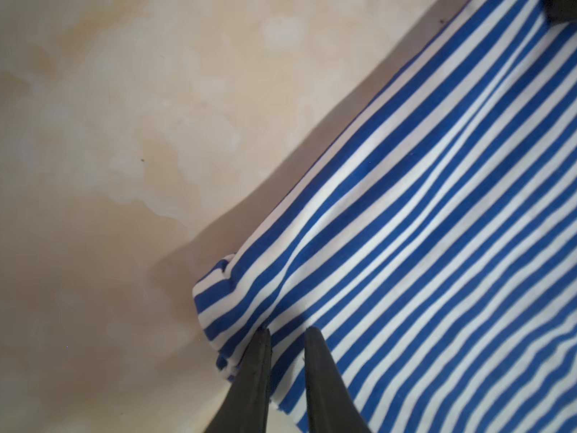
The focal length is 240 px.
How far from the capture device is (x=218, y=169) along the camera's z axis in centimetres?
9.8

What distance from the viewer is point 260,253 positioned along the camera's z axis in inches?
3.51

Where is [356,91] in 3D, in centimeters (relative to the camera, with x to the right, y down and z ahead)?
(2.9, -5.1, 10.4)

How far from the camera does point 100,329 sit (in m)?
0.096

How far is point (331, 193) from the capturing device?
0.094 m

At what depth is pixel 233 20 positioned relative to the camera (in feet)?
0.303

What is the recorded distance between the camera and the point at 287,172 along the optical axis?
10.3cm

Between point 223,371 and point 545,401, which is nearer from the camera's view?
point 223,371

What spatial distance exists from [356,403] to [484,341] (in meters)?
0.066

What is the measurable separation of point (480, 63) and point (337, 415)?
0.412 ft

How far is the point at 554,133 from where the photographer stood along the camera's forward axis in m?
0.109

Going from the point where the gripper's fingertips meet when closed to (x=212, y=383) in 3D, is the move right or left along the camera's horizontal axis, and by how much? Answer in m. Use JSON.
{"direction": "left", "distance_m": 0.031}

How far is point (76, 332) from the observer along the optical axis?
95 mm

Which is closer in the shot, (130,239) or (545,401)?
(130,239)

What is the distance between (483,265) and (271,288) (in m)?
0.097

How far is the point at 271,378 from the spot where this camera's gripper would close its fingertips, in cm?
1.3

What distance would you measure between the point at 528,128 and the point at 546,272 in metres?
0.064

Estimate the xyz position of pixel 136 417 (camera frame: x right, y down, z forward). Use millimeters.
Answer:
(-64, 79, 103)

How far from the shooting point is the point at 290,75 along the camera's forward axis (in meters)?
0.099

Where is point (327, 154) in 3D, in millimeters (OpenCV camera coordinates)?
(15, -22, 93)

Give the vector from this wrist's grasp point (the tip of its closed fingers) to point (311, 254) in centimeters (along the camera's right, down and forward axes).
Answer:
(1.2, -3.4, 0.1)

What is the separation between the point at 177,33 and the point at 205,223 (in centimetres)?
6.9

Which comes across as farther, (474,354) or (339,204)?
(474,354)

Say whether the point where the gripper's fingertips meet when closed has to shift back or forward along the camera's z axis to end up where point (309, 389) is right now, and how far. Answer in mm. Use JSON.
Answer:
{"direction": "back", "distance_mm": 17}
